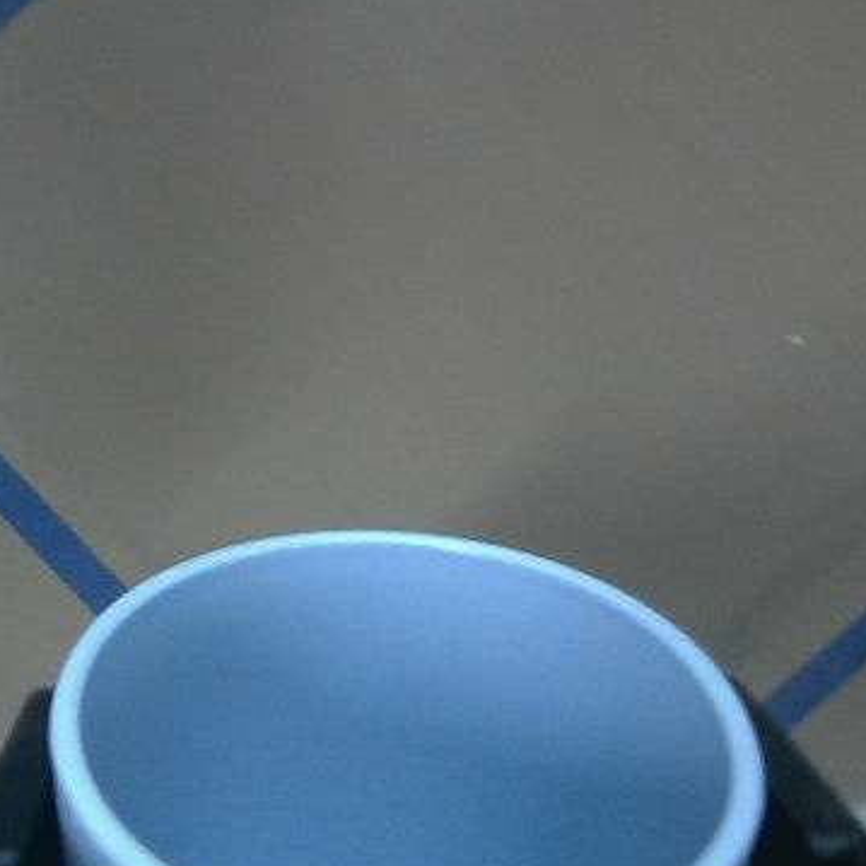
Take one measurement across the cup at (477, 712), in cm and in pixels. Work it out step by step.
True size: about 8.5 cm
Edges: (51, 712), (744, 712)
Size in pixels = 744 - 51 = 693 px
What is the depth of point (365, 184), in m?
0.252
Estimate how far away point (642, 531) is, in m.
0.261
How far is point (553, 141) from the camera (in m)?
0.253
